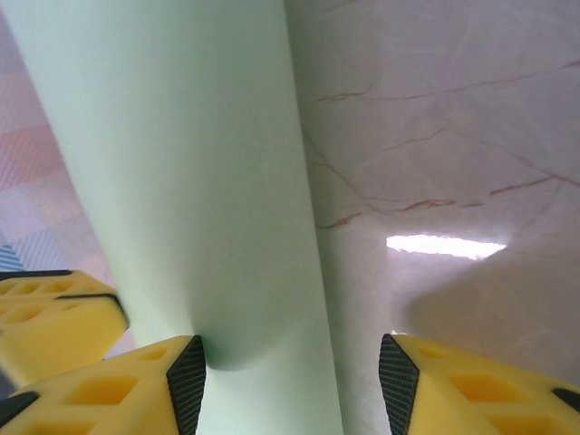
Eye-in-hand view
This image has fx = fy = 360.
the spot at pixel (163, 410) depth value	66 millimeters.
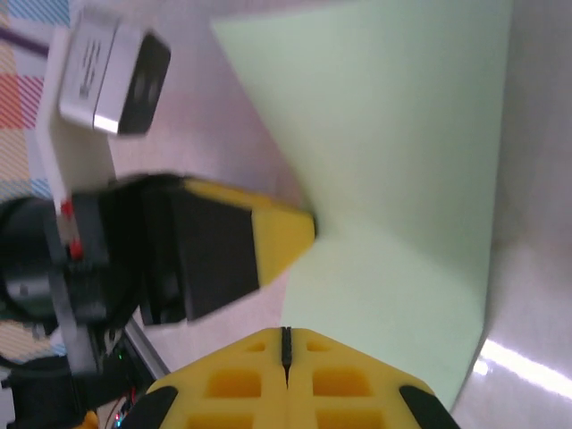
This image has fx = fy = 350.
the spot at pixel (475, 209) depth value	115 millimeters.
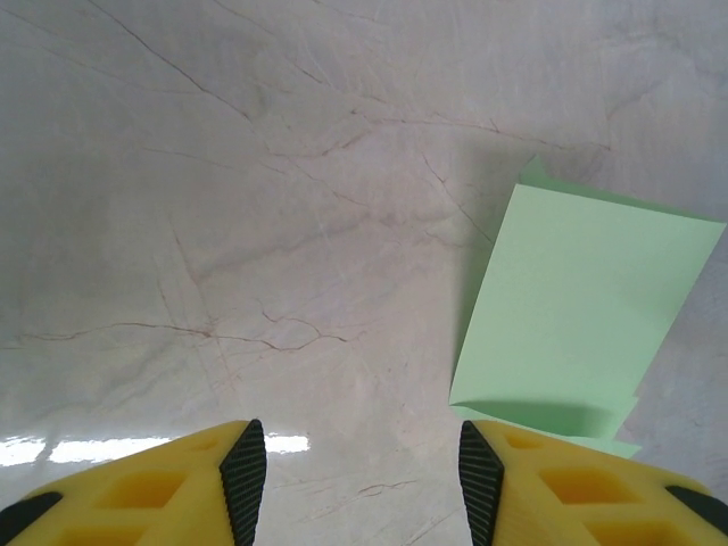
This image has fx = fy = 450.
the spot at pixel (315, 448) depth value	167 millimeters.
